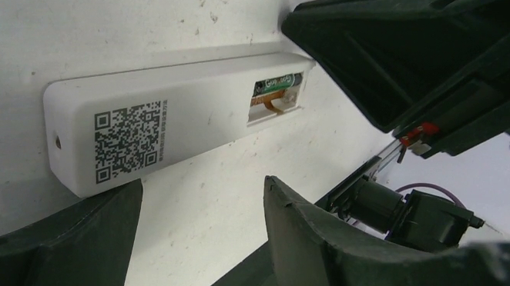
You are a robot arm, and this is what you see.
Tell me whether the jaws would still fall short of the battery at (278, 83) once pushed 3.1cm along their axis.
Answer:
yes
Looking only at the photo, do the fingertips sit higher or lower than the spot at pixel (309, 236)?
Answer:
higher
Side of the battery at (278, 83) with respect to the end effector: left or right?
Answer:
right
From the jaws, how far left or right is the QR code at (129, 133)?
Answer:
left 2.2cm
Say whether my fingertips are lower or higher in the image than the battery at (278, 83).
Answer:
lower
